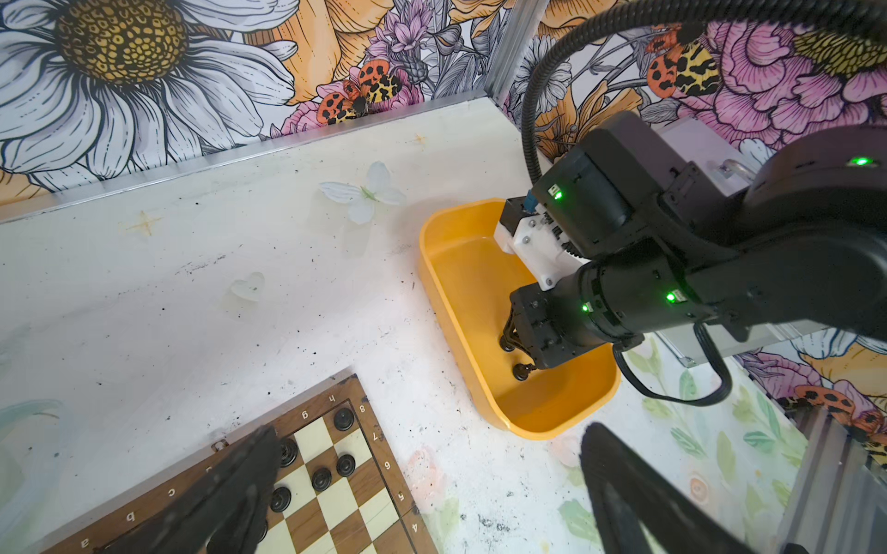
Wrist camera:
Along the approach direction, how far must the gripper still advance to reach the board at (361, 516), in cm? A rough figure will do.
Approximately 8 centimetres
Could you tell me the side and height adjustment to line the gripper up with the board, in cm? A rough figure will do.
Left 6 centimetres and down 20 centimetres
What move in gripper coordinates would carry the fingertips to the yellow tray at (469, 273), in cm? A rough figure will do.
Right 5 centimetres, down 10 centimetres and forward 30 centimetres
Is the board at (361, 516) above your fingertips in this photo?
No
